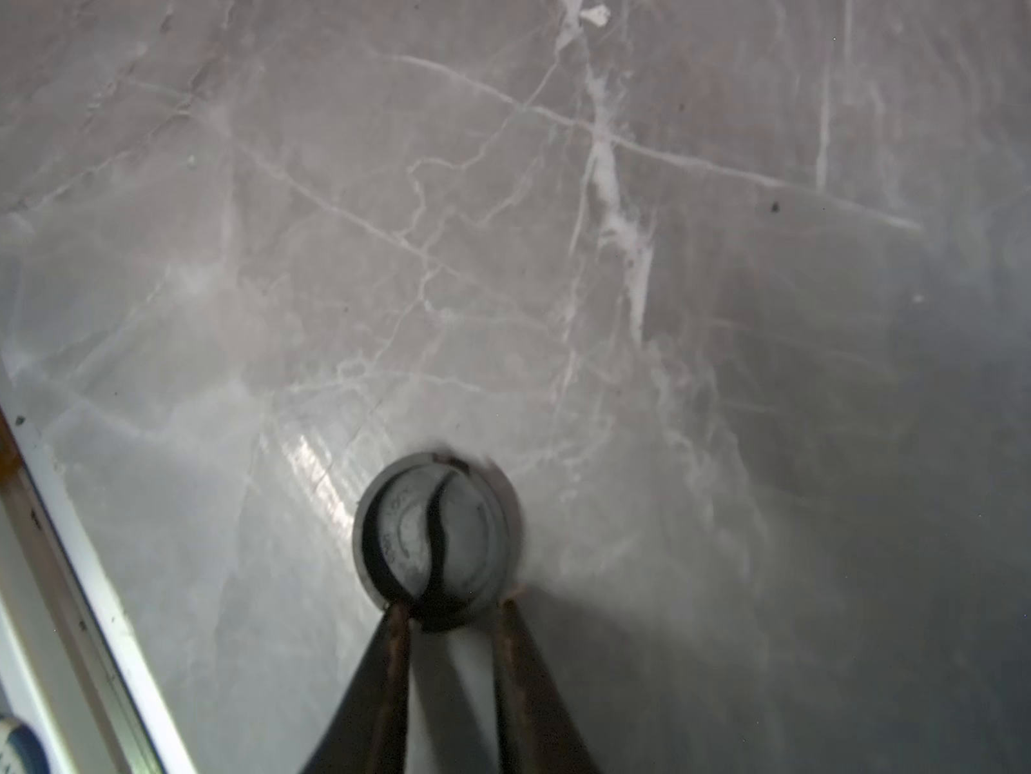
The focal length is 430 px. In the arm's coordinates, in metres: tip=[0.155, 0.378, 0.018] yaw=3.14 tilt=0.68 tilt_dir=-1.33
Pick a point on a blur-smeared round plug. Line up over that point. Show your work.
Blur-smeared round plug: at (469, 529)
Spot straight below the gripper: (457, 621)
Gap right in the picture ≈ 0.003 m
Gap up in the picture ≈ 0.019 m
Picture right, in the arm's axes = (cos(yaw), sin(yaw)) = (cos(3.14), sin(3.14)) = (-1.000, 0.002)
Picture up, in the arm's axes = (-sin(yaw), cos(yaw)) = (-0.002, -1.000)
Move = gap right · picture right + gap up · picture up = 0.003 · (-1.000, 0.002) + 0.019 · (-0.002, -1.000) = (-0.003, -0.019) m
New position = tip + move = (0.155, 0.378) + (-0.003, -0.019) = (0.152, 0.359) m
Length of the move = √((-0.003)² + (-0.019)²) = 0.019 m
Already lined up (within 0.02 m)? 0.019 < 0.02, so yes
